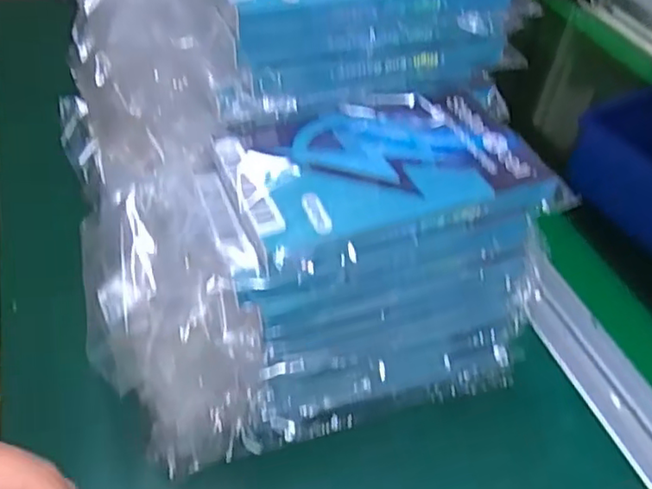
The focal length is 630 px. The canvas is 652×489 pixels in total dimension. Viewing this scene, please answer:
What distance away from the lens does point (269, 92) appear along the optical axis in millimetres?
280

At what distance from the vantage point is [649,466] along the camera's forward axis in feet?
1.09

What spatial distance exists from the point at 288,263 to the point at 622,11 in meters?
0.70

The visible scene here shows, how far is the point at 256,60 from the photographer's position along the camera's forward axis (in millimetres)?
267

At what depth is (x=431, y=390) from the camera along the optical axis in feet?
1.10

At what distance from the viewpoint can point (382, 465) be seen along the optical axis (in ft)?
1.00

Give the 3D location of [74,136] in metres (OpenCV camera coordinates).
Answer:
(-0.161, -0.069, 0.415)

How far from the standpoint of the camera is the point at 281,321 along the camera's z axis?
25.2cm

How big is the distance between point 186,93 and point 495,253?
15.3 cm

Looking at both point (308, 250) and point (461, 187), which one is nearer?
point (308, 250)

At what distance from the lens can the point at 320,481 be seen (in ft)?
0.99

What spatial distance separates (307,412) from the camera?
0.31m

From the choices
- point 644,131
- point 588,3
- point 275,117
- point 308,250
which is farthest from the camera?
point 588,3

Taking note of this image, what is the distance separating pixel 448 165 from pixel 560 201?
0.05m

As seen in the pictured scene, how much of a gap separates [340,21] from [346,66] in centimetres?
2.2

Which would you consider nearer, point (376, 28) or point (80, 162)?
point (376, 28)

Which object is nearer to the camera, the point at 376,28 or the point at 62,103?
the point at 376,28

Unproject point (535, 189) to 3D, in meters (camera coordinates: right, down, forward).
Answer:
(0.090, -0.024, 0.267)

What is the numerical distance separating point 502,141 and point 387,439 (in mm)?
155

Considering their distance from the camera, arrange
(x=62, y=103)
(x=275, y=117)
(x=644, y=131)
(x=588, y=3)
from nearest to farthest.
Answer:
(x=275, y=117)
(x=62, y=103)
(x=644, y=131)
(x=588, y=3)

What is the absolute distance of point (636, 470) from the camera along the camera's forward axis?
0.32 meters

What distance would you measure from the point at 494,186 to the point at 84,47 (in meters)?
0.33

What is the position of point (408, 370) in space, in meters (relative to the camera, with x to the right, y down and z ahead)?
(0.042, 0.064, 0.320)
